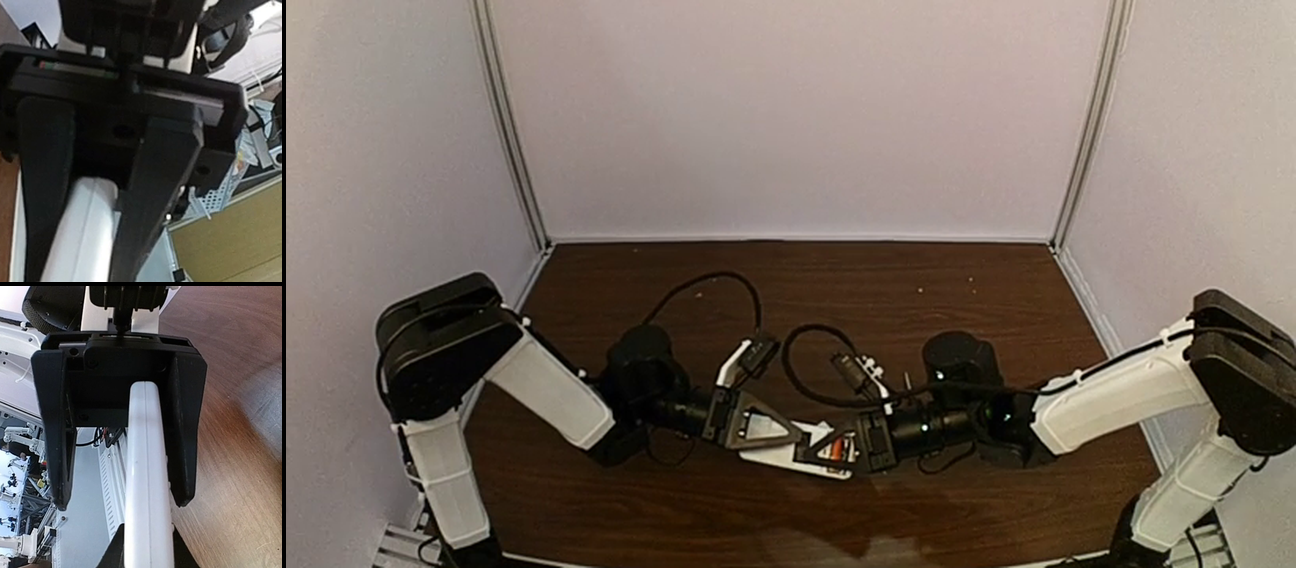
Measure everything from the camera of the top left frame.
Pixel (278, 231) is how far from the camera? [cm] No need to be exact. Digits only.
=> 266
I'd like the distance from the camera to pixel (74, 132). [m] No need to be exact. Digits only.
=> 0.12
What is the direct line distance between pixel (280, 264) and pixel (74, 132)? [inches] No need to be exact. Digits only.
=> 106
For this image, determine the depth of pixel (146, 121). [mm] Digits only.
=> 130
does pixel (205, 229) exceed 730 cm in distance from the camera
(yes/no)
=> No.
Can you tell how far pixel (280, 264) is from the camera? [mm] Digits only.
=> 2486
